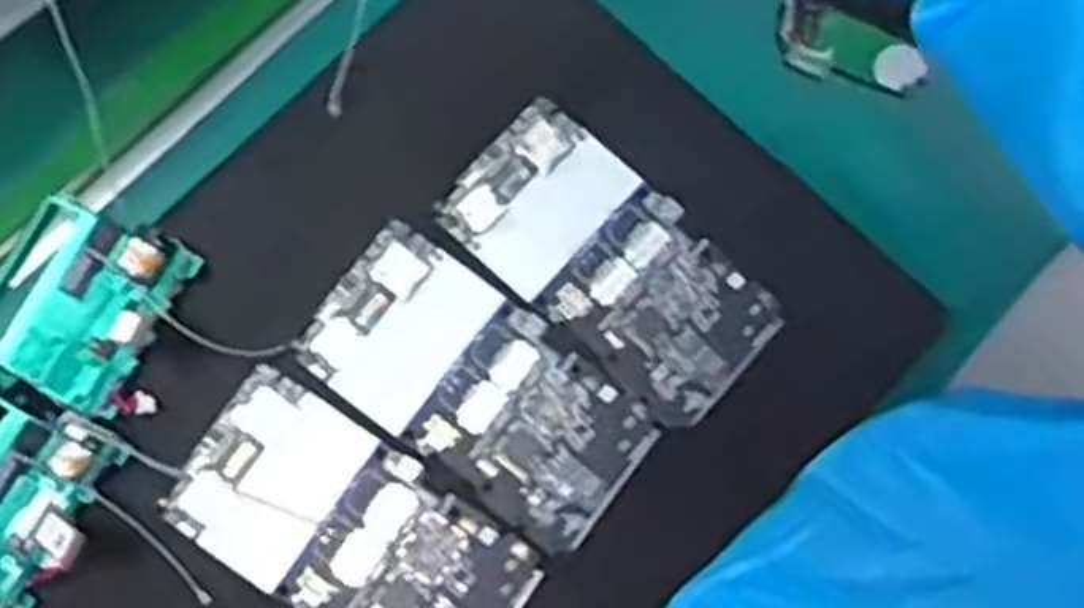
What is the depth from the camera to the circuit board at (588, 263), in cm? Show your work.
Edges: (484, 147), (742, 374)
Real span parallel to the image plane: about 13.3 cm
Span in the image = sqrt((742 - 484)^2 + (374 - 147)^2) = 344 px
Focal length: about 1130 px
Depth = focal length * real span / span in the image = 1130 * 13.3 / 344 = 43.7 cm
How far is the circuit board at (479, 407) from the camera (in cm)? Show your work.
Edges: (340, 280), (618, 492)
Real span parallel to the image plane: about 13.2 cm
Span in the image = sqrt((618 - 340)^2 + (492 - 280)^2) = 350 px
Depth = focal length * real span / span in the image = 1130 * 13.2 / 350 = 42.6 cm
